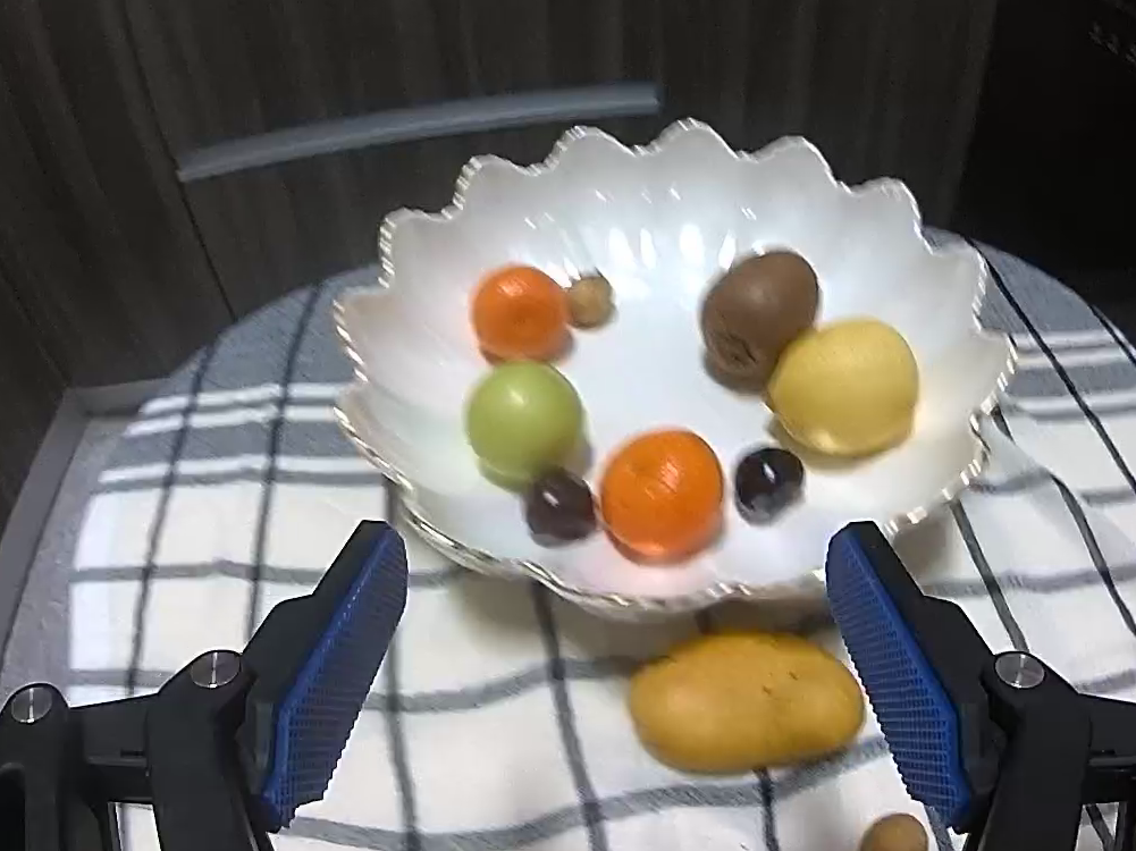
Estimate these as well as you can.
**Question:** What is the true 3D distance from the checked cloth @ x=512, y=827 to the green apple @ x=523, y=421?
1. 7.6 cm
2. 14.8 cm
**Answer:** 2.

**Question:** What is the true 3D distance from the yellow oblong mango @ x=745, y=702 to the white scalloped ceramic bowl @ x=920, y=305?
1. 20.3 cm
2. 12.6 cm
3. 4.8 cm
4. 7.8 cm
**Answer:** 1.

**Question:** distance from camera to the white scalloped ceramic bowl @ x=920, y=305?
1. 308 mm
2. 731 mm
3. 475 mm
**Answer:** 1.

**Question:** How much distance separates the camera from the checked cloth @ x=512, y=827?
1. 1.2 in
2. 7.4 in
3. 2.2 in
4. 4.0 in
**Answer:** 2.

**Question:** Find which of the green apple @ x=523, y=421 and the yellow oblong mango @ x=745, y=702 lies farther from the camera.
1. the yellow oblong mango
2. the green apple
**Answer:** 2.

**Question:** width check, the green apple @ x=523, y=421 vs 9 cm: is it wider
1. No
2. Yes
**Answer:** 1.

